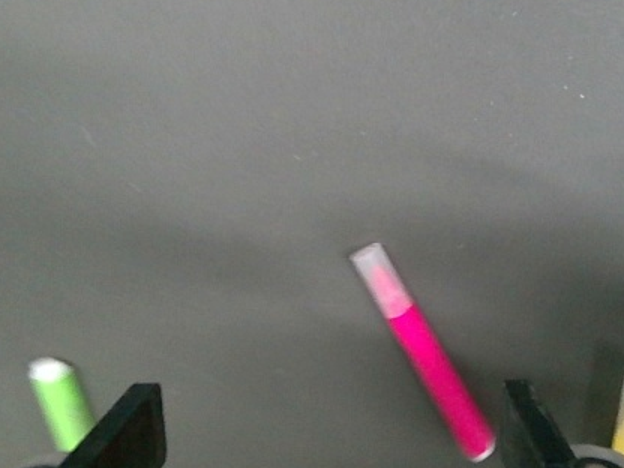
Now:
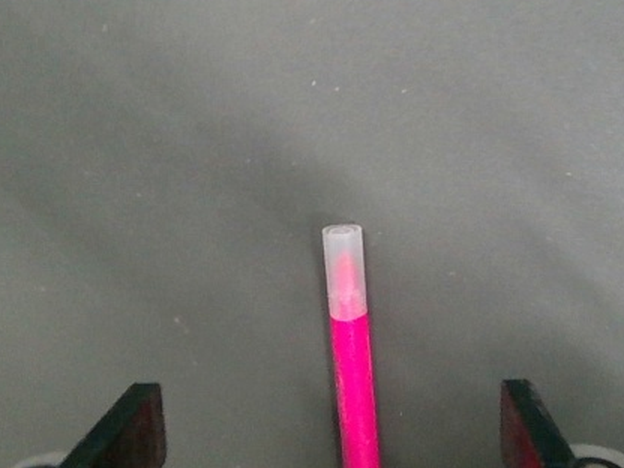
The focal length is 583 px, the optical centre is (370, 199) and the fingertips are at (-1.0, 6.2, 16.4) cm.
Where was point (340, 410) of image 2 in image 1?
[423, 382]
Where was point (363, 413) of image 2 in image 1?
[446, 378]
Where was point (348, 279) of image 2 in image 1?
[386, 285]
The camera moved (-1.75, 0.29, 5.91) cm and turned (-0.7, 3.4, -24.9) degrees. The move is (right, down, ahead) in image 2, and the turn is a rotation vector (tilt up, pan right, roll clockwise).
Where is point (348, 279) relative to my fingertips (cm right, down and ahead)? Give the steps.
Same point in image 1: (386, 285)
Lens distortion: small
With the camera's turn undone = (386, 285) rotated by (0.7, -3.4, 24.9) degrees = (316, 269)
Parallax in x = 316 - 348 = -32 px
Pixels from centre = 316 - 370 = -54 px
Depth = (focal length * move right - pixels from centre * move ahead) / parallax = (583 * (-1.75) - (-54) * 5.91) / (-32) = (-1020.25 - (-319.14)) / (-32) = -701.11 / (-32) = 21.9 cm
Right of the camera = (x - centre x) * depth / focal length = (348 - 370) * 21.9 / 583 = -0.8 cm
Down from the camera = (y - centre y) * depth / focal length = (279 - 199) * 21.9 / 583 = 3.0 cm
From the fingertips = (right, down, depth) - fingertips = (-0.8, 3.0, 21.9) - (-1.0, 6.2, 16.4) = (0.2, -3.2, 5.5) cm
If I closed now, would that point be between the fingertips? no
